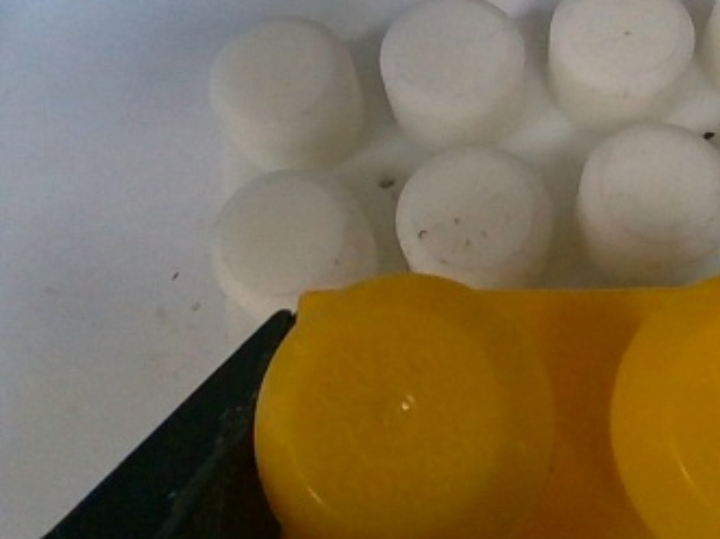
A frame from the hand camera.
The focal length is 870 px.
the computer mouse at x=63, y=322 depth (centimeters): no computer mouse in this image
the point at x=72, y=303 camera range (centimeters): 18
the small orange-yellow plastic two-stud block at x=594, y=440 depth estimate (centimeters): 8
